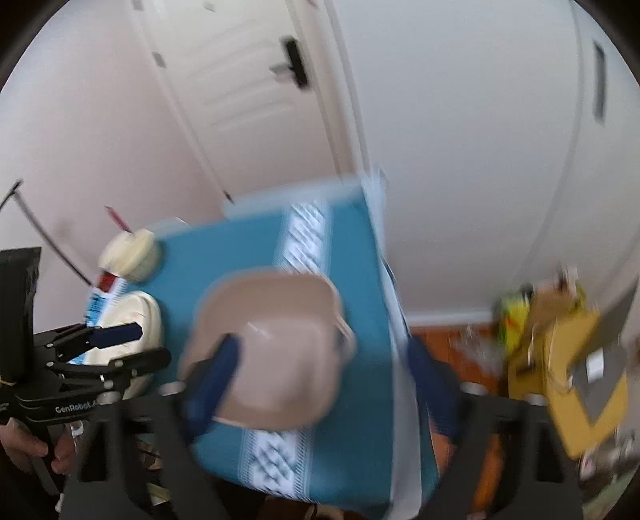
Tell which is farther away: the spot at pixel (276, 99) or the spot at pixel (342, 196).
The spot at pixel (276, 99).

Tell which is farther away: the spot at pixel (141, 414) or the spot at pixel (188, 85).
The spot at pixel (188, 85).

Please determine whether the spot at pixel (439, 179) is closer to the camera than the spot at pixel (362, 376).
No.

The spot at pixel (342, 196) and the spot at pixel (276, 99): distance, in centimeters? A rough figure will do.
102 centimetres.

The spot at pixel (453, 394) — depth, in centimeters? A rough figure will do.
7 centimetres.

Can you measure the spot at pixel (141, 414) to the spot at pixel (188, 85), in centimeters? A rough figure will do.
155 centimetres.

